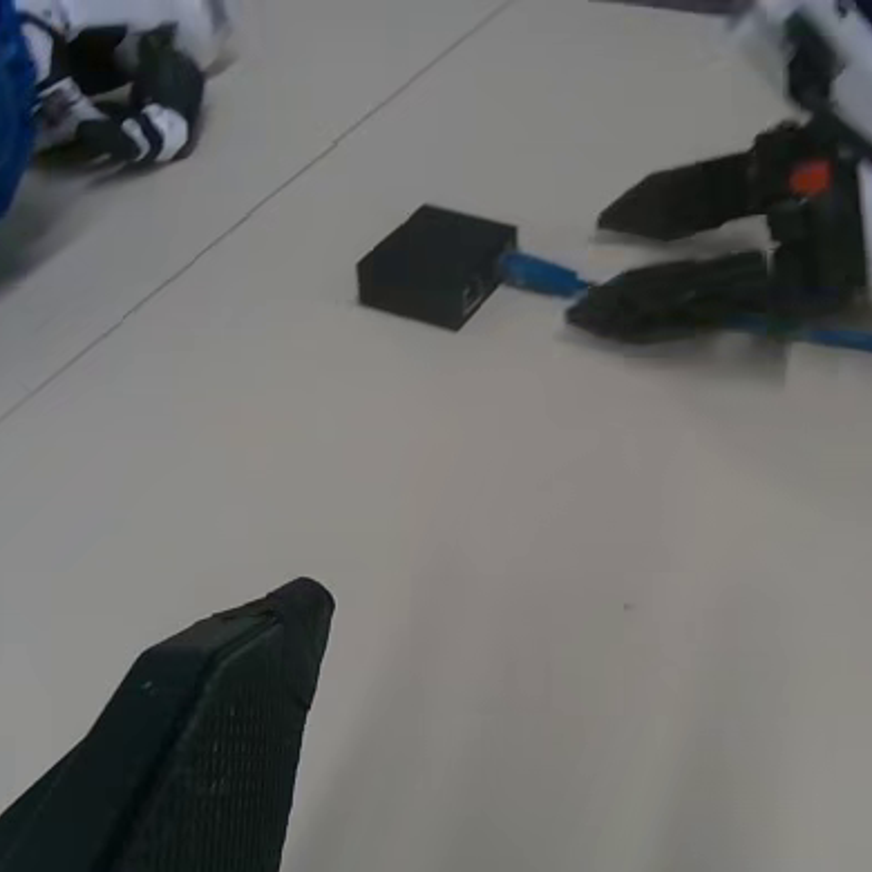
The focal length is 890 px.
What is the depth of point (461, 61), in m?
0.51
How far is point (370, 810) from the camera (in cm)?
20.6
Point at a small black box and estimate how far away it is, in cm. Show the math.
Pixel: (430, 273)
Opposite edges: (374, 249), (497, 282)
Apparent span = √((497 − 374)² + (282 − 249)²) = 127 px
True span ≈ 5.0 cm
Distance = focal length × true span / apparent span = 890 × 5.0 / 127 = 35.0 cm
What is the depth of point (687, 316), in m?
0.32
